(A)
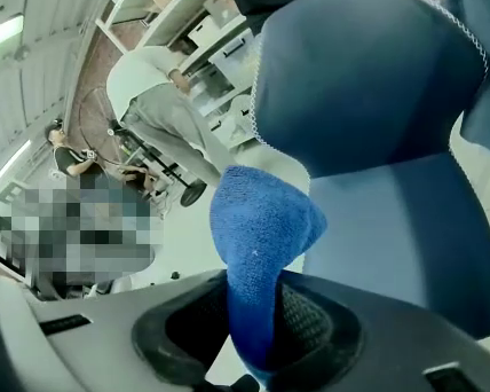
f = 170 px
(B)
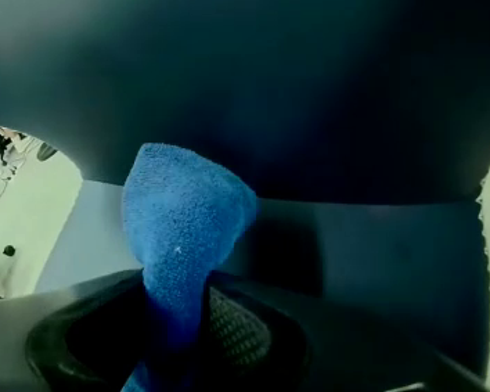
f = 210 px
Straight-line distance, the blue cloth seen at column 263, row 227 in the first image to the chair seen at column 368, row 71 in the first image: 0.311 metres.
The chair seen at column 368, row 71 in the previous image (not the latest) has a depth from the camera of 0.205 metres.
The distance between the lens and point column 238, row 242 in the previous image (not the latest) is 0.094 metres.
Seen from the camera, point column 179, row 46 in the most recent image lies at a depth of 0.073 metres.
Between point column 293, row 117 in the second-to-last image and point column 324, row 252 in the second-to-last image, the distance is 0.269 metres.
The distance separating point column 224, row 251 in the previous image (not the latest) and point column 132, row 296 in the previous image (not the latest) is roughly 0.053 metres.
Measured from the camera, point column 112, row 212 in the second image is 0.157 metres away.
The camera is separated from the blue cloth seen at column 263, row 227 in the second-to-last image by 0.096 metres.
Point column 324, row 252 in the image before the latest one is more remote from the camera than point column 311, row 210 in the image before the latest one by 0.202 metres.
